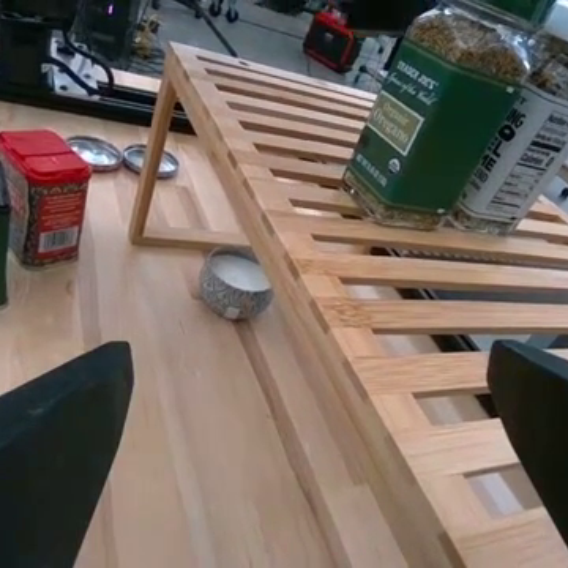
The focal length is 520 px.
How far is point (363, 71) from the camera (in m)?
4.289
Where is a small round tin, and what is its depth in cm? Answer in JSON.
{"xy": [109, 163], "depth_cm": 53.2}
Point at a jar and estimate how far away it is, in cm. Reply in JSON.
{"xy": [459, 68], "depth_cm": 19.9}
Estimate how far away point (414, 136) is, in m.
0.216
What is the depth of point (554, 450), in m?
0.087
